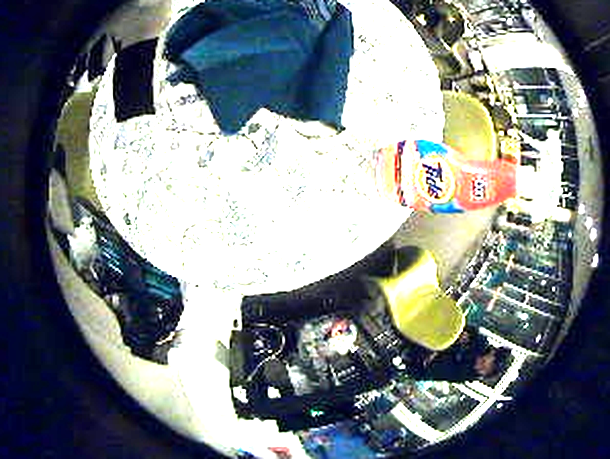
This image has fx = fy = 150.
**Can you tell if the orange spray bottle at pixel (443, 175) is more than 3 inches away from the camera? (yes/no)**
Yes.

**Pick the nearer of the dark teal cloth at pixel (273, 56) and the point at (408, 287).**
The dark teal cloth at pixel (273, 56).

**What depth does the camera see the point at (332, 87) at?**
5.5 inches.

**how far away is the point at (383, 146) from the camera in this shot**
9.3 inches.

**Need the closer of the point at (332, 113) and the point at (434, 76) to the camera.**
The point at (332, 113).

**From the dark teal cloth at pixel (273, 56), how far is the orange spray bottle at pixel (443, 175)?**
10.3 inches.

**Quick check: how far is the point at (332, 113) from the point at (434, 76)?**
17.3 inches.

